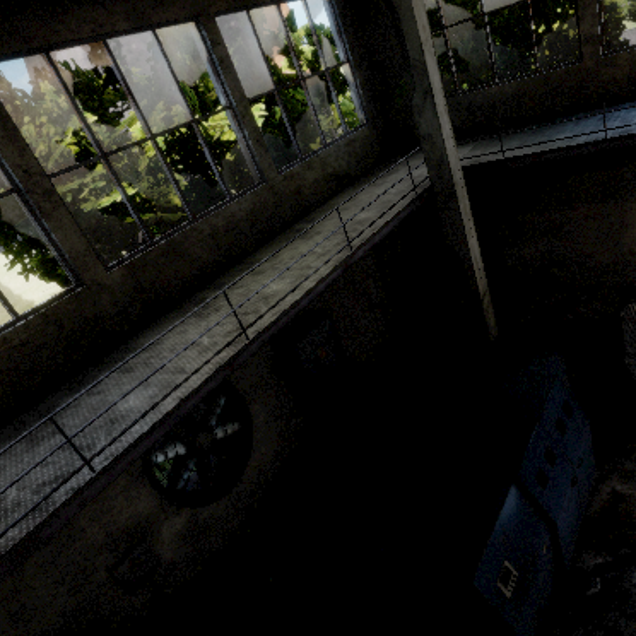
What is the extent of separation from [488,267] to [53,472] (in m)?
11.7

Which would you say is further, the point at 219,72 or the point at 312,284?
the point at 219,72

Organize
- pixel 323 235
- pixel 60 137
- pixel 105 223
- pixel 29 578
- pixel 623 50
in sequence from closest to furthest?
pixel 29 578 → pixel 323 235 → pixel 623 50 → pixel 60 137 → pixel 105 223

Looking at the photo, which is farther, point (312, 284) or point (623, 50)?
point (623, 50)

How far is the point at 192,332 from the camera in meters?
7.85

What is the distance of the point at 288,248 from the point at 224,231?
1084 millimetres

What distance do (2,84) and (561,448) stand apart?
1725 cm

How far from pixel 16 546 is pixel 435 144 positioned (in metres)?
8.65

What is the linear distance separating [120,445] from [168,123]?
13.1 meters

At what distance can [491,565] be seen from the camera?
17.7 ft

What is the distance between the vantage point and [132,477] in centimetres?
833

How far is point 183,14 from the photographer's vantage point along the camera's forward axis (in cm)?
975

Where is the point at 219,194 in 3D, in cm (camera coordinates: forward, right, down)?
(1612, -250, -318)

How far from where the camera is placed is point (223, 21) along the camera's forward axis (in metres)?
20.1

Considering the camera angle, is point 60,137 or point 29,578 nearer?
point 29,578

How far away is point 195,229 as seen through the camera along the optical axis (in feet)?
31.4

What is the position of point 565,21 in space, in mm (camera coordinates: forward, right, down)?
(14460, 6413, -7488)

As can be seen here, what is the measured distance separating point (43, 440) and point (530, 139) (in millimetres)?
9890

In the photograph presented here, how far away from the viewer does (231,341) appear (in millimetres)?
6681

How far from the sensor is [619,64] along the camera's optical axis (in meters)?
10.8

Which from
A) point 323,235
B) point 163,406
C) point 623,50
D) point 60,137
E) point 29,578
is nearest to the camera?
point 163,406

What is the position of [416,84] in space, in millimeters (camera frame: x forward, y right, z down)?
(9836, 1749, -3872)

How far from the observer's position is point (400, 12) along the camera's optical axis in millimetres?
9447
